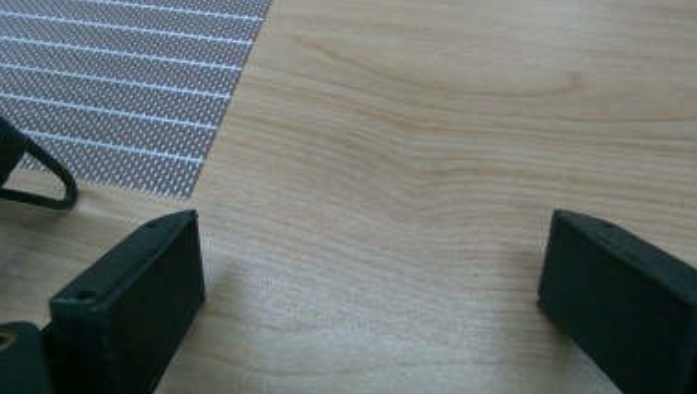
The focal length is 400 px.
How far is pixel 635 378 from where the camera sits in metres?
0.064

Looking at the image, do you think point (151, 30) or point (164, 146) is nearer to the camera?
point (164, 146)

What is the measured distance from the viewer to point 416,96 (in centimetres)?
13.1

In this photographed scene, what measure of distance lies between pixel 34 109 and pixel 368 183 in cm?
11.3

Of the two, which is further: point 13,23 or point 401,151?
point 13,23

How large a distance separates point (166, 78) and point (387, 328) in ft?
0.356

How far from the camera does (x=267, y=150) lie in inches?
4.77

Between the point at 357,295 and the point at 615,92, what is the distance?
107 mm

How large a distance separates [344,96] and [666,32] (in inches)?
4.61

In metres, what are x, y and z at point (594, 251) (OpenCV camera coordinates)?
(0.044, 0.010, 0.071)

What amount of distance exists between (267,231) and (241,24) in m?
0.084

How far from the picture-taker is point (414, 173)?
0.117 meters

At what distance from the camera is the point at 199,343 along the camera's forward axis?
95 mm

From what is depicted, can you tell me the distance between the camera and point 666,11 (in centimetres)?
14.9

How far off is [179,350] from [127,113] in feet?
0.259

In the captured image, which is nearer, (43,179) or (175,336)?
(175,336)

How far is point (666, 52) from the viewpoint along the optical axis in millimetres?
140

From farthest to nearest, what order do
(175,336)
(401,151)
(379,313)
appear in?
1. (401,151)
2. (379,313)
3. (175,336)

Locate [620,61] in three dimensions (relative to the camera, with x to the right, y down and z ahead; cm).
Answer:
(9.2, -4.6, 13.8)

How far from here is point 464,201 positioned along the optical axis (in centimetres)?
11.3

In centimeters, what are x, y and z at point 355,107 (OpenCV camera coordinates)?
(0.2, -2.9, 12.9)

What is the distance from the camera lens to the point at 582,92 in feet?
0.431

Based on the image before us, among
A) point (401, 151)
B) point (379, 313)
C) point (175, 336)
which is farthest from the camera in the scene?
point (401, 151)
